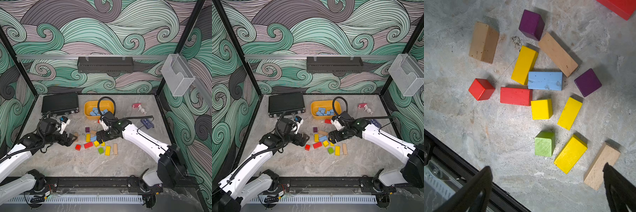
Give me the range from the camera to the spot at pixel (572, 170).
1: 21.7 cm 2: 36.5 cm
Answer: 1: 21.7 cm
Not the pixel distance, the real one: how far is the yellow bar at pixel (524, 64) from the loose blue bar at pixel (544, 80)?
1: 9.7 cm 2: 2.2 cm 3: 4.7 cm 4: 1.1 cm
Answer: 3: 4.7 cm
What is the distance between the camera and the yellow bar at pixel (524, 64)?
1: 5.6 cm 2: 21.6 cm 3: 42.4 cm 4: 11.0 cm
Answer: 2: 21.6 cm
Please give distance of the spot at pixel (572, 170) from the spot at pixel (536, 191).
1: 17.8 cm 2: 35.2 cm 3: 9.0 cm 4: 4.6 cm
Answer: 3: 9.0 cm
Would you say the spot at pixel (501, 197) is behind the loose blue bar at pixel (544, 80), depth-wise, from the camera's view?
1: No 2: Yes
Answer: 2: Yes
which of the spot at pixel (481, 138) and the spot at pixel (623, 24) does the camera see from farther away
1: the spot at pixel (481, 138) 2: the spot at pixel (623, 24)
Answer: 1: the spot at pixel (481, 138)
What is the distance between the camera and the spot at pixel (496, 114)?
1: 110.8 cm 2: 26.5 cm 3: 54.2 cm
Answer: 2: 26.5 cm
